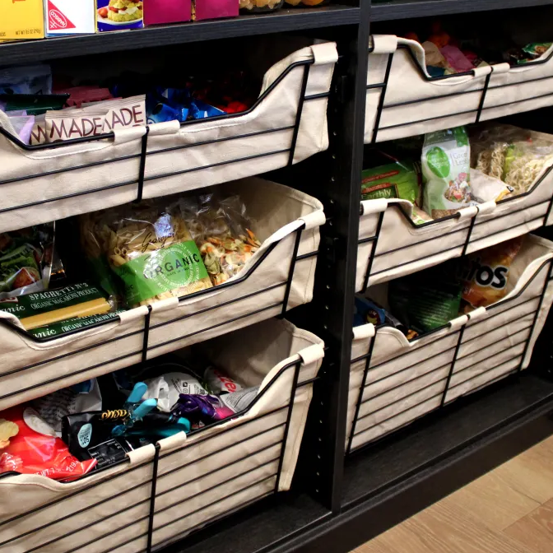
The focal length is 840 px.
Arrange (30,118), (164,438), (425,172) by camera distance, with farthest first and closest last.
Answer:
(425,172), (164,438), (30,118)

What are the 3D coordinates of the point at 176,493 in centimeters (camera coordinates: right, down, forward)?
(-17, 36, 140)

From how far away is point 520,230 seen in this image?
70.8 inches

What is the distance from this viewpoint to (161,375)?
148 centimetres

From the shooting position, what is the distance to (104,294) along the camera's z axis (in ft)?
4.29

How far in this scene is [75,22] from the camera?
40.7 inches

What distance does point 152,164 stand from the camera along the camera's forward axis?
3.83 ft

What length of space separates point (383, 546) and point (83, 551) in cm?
66

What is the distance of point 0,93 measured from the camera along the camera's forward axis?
3.94 feet

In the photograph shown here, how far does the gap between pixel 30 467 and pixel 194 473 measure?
293 mm

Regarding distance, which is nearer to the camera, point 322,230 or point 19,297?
point 19,297

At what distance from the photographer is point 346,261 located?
145 cm

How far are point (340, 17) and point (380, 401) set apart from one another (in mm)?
791

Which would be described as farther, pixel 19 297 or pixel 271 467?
pixel 271 467

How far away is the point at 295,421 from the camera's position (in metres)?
1.52

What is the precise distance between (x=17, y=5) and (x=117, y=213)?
0.42m

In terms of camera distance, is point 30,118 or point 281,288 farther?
point 281,288

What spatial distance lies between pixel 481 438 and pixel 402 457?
218 mm

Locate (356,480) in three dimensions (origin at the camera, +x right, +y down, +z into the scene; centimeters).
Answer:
(16, 42, 174)

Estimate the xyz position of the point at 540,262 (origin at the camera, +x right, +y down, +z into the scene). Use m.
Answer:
(0.57, -0.03, 1.86)

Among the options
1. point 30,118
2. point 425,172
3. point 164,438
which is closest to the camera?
point 30,118

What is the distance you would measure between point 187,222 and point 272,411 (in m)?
0.36

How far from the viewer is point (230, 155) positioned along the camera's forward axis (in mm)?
1249
